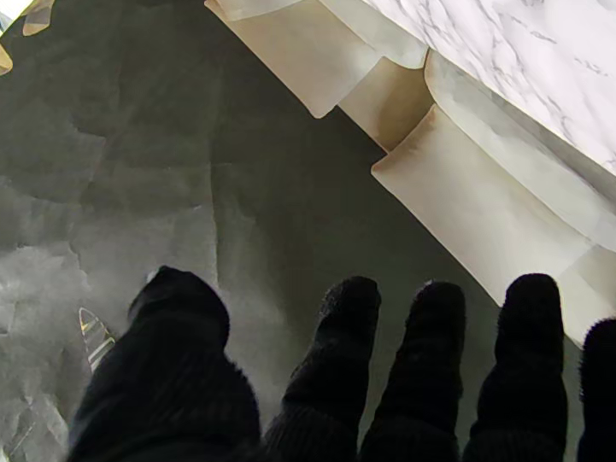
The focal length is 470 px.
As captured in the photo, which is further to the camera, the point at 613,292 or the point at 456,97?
the point at 456,97

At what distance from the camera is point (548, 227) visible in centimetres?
59.1

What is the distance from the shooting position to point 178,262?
2.551 feet

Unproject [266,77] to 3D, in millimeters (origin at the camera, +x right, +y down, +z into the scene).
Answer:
(-63, -258, 813)

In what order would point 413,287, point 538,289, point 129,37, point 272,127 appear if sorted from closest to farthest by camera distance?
point 538,289 → point 413,287 → point 272,127 → point 129,37

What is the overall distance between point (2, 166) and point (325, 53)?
2.078ft

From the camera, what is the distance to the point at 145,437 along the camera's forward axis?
0.214ft

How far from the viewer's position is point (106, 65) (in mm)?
927

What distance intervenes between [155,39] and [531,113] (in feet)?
2.380

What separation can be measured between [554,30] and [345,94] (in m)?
0.505

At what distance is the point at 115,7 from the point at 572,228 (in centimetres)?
90.8

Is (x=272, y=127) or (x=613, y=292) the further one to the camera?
(x=272, y=127)

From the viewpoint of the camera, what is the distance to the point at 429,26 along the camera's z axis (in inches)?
17.37

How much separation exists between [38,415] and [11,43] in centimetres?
70.9

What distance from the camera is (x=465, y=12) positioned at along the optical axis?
354 millimetres

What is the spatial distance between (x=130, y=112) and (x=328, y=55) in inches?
14.19

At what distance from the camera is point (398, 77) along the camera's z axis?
2.424 ft

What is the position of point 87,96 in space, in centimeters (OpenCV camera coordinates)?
(-38.9, -24.3, 92.4)

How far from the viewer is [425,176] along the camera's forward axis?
68.2 centimetres

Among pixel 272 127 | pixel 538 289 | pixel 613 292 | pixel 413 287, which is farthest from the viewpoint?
pixel 272 127

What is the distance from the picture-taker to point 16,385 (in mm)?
864

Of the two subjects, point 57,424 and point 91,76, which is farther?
point 91,76

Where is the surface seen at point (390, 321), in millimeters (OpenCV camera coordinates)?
(117, 128, 646)
